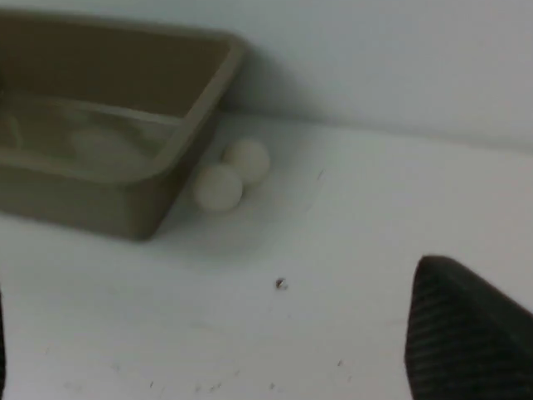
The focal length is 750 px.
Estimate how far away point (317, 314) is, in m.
0.497
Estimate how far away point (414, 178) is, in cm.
60.7
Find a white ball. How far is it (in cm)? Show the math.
Location: (245, 155)
Edges: (232, 142), (265, 176)
Size in pixels = sqrt((265 - 232)^2 + (176 - 142)^2) = 47 px
Physical size: about 3.8 cm
Depth = focal length * physical size / size in pixels = 750 * 3.8 / 47 = 60.6 cm
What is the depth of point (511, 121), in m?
0.623
